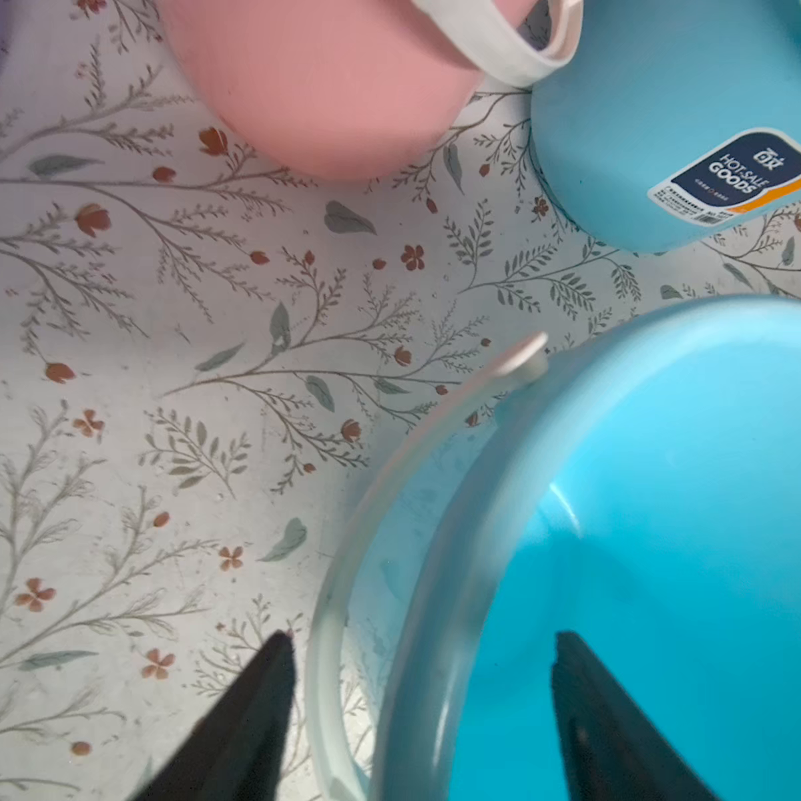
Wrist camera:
tool-frame move to the white handle @ x=524, y=71 (inches):
right 1, up 4, forward 5
